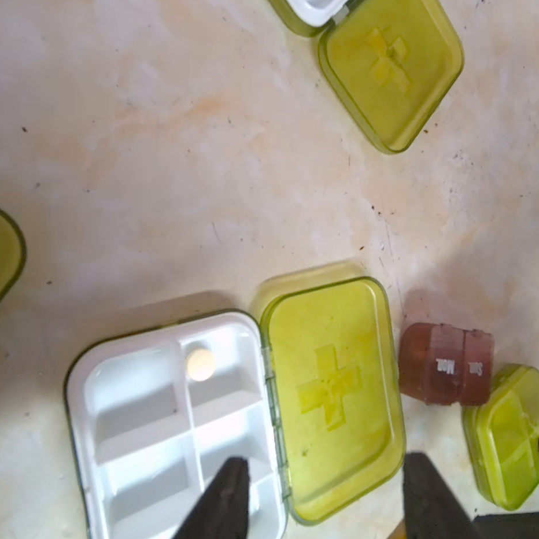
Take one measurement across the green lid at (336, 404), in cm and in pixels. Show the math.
Physical size ≈ 10.1 cm
Edges: (321, 287), (350, 502)
Apparent size = √((350 − 321)² + (502 − 287)²) = 217 px
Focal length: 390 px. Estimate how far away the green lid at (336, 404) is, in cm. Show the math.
Depth = focal length × physical size ÷ apparent size = 390 × 10.1 ÷ 217 = 18.2 cm
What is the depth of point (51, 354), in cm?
13.1
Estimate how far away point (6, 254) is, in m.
0.124
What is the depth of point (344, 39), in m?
0.204
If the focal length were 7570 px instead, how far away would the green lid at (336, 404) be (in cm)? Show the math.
Depth = focal length × physical size ÷ apparent size = 7570 × 10.1 ÷ 217 = 352.3 cm
